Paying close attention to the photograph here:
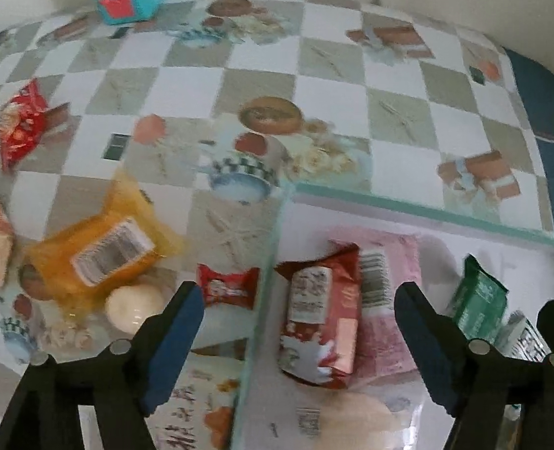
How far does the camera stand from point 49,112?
0.237 metres

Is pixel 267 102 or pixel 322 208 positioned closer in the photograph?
pixel 322 208

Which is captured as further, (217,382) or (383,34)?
(383,34)

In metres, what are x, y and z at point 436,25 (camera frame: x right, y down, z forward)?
(0.199, -0.252, 0.285)

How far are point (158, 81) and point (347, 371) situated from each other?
27.9 cm

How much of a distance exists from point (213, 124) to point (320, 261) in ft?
0.476

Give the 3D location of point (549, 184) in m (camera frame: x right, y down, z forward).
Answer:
(0.303, -0.040, 0.236)

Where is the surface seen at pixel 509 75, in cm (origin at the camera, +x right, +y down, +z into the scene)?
(30.2, -19.2, 27.4)

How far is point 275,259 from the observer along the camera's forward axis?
0.189 meters

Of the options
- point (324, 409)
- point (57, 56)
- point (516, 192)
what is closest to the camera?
point (324, 409)

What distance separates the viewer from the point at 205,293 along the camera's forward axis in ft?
0.598

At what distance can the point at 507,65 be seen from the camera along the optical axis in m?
0.276

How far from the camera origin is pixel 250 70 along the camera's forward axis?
254 mm

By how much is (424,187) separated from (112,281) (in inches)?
9.49

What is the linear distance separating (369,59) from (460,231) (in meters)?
0.191

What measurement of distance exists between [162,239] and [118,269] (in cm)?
3.6

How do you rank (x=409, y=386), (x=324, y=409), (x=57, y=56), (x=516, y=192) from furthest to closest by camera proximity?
(x=57, y=56)
(x=516, y=192)
(x=409, y=386)
(x=324, y=409)

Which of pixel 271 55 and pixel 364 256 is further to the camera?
pixel 271 55

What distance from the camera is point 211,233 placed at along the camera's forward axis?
0.211 meters

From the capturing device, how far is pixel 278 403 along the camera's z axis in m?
0.172

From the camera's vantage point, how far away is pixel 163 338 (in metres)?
0.077

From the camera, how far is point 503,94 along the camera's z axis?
26.8 centimetres

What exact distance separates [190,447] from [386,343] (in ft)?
0.457
